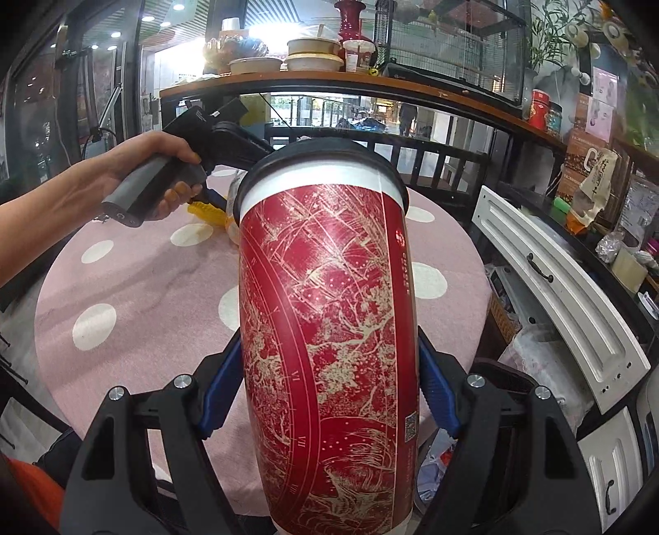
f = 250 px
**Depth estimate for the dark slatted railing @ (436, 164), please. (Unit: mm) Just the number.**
1290

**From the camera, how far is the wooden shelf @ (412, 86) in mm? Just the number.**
578

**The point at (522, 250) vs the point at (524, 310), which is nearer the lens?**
point at (522, 250)

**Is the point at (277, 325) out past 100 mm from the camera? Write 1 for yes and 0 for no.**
0

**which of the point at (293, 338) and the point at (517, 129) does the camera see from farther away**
point at (517, 129)

